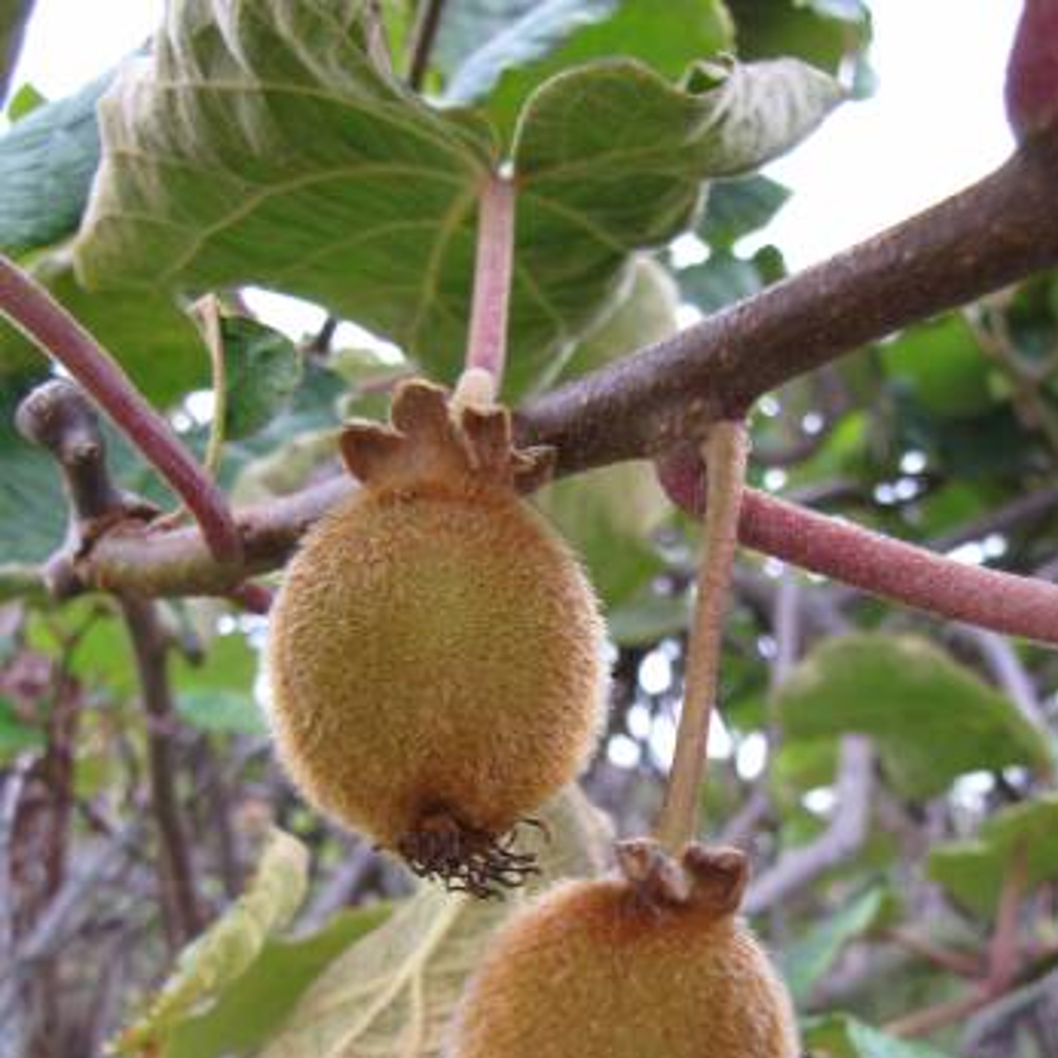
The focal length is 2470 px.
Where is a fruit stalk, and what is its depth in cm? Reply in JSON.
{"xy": [704, 631], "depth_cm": 27.8}
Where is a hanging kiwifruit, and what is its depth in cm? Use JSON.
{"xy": [435, 643], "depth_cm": 27.5}
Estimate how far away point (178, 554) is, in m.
0.330
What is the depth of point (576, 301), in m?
0.392
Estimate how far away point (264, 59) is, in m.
0.326
